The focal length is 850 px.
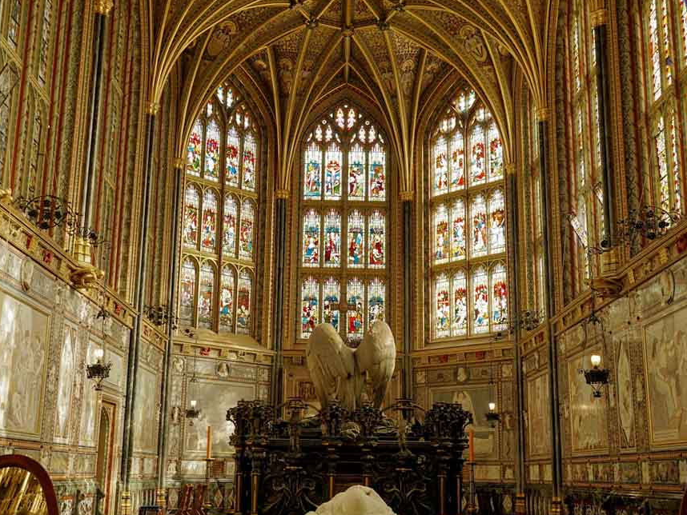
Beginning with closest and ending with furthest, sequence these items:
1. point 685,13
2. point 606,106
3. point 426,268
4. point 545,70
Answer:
point 685,13 < point 606,106 < point 545,70 < point 426,268

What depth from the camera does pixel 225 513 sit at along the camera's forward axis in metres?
29.8

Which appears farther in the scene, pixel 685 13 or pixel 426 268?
pixel 426 268

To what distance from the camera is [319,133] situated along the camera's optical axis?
119 feet

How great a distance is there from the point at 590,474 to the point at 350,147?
18.7m

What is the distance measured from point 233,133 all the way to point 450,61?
30.3 feet

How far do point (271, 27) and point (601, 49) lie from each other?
15.0m

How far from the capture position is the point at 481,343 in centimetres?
3104

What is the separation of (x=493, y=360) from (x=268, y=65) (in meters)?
14.8

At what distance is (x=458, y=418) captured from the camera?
1820cm

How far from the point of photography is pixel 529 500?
27534 mm

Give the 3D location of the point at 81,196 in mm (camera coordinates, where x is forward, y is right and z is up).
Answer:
(20678, -6373, 1489)

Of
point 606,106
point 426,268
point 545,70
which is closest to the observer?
point 606,106

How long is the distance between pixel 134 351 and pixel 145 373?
1.86m

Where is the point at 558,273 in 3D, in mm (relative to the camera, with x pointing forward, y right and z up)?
(25381, 6436, -467)

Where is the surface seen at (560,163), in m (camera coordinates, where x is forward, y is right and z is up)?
(26.17, 6.69, 2.90)

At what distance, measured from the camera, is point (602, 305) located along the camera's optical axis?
20744mm

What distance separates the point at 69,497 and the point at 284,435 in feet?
17.2

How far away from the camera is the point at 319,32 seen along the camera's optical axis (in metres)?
33.6

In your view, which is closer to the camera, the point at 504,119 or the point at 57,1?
the point at 57,1

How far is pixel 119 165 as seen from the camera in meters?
25.8

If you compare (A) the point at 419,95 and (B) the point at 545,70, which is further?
(A) the point at 419,95

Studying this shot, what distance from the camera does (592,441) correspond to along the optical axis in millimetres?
21568
